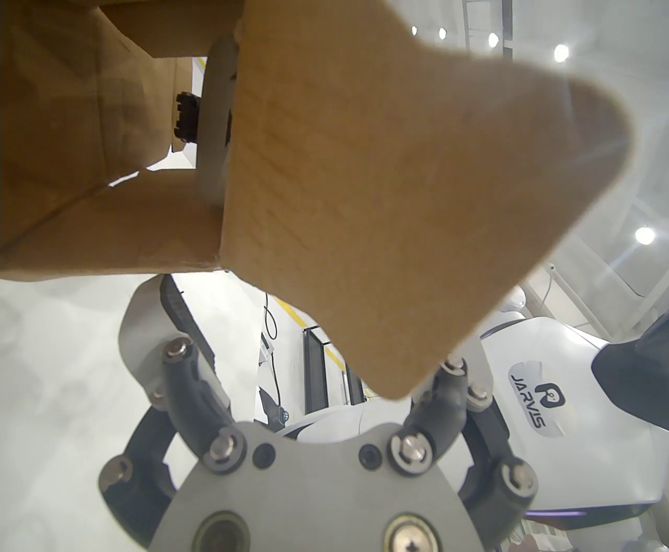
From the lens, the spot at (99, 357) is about 25.2 centimetres away.
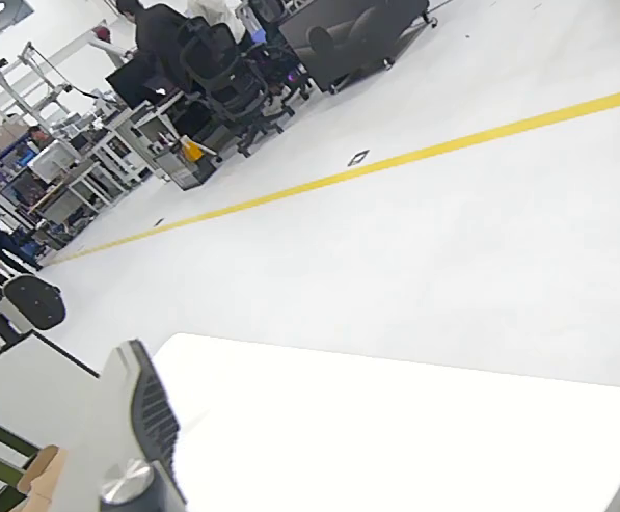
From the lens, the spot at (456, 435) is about 34.7 centimetres away.
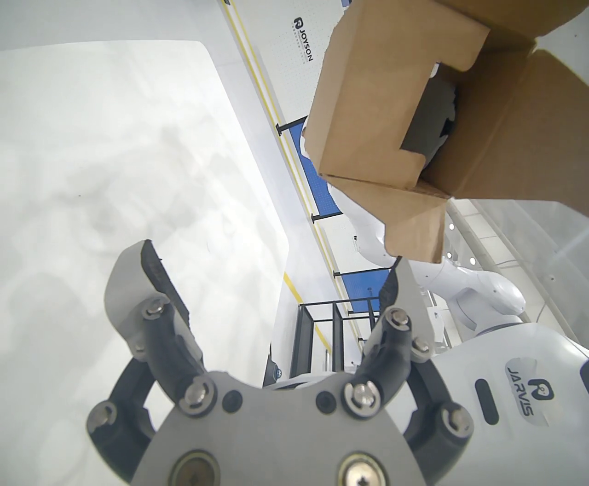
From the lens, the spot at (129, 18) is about 100.0 centimetres away.
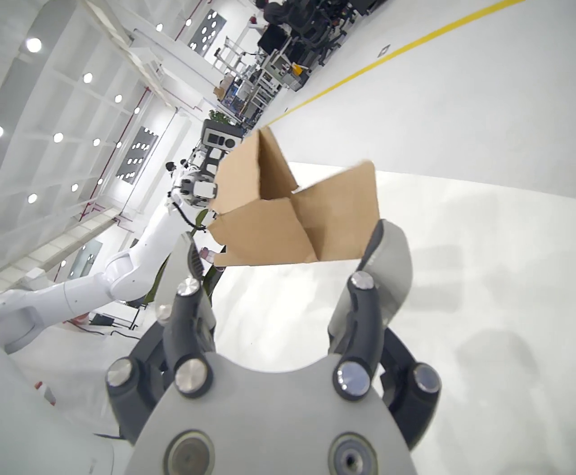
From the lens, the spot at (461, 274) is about 19.8 centimetres away.
